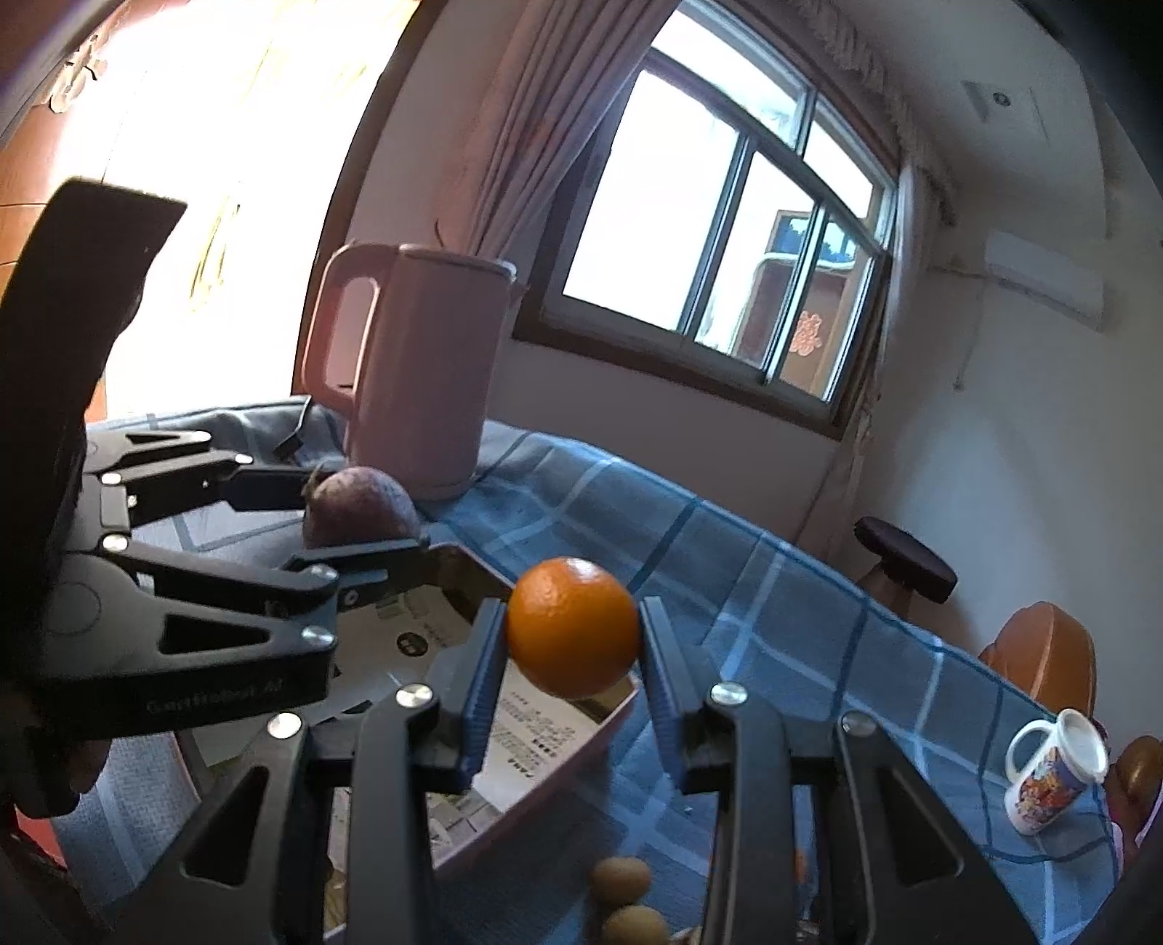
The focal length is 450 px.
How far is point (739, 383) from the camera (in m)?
1.593
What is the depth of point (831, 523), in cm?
213.1
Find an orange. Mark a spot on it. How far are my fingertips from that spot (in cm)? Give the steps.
Where the fingertips would meet: at (571, 620), depth ~ 12.9 cm
Orange: at (573, 637), depth ~ 10.1 cm
Ahead = object depth - fingertip depth = 10.1 - 12.9 = -2.8 cm
Right of the fingertips ~ 0.0 cm
Down from the fingertips ~ -0.4 cm
Distance = sqrt(ahead**2 + right**2 + down**2) = sqrt((-2.8)**2 + 0.0**2 + (-0.4)**2) = 2.8 cm
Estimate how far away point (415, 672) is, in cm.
22.4
